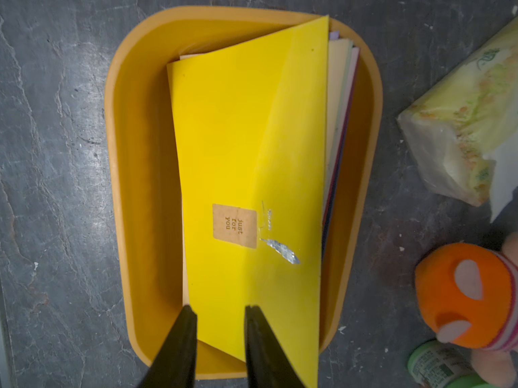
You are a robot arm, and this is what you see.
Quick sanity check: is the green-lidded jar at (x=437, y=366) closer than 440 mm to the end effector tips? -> Yes
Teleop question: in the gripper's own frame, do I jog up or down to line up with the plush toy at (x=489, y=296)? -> Down
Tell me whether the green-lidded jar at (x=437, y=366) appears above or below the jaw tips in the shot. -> Below
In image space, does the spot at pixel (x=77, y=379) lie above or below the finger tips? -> Below
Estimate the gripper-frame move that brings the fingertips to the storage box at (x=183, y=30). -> 26 mm to the left, 105 mm up, 94 mm forward
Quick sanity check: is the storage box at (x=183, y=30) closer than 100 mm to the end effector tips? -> No
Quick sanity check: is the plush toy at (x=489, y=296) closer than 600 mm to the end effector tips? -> Yes
